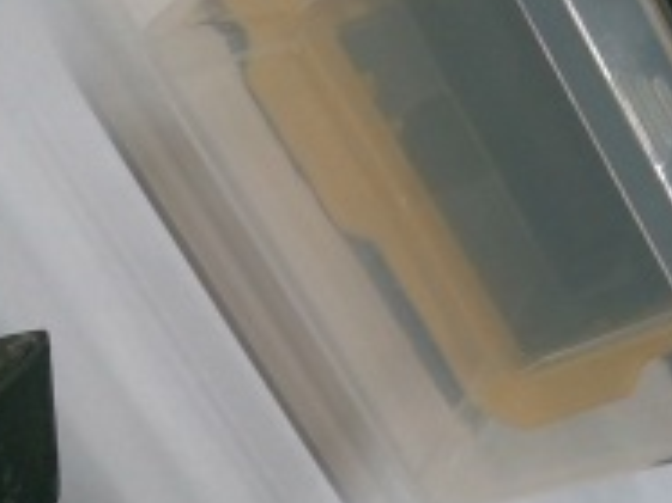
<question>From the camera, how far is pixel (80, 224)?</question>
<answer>Approx. 155 mm</answer>
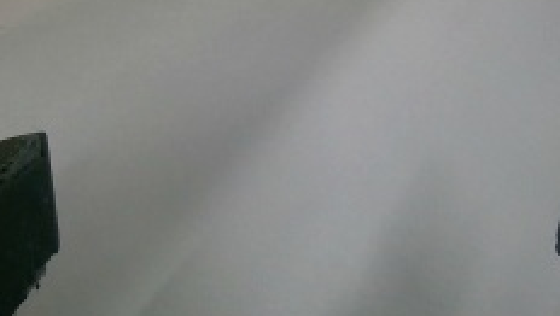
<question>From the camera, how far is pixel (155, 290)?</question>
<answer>Approx. 129 mm</answer>
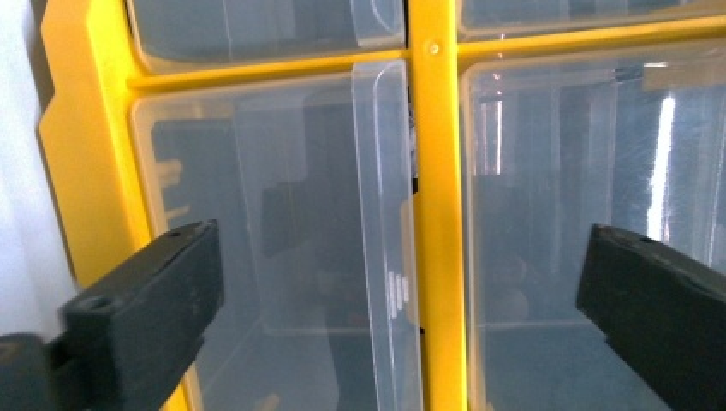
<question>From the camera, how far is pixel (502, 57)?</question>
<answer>Approx. 103 mm</answer>
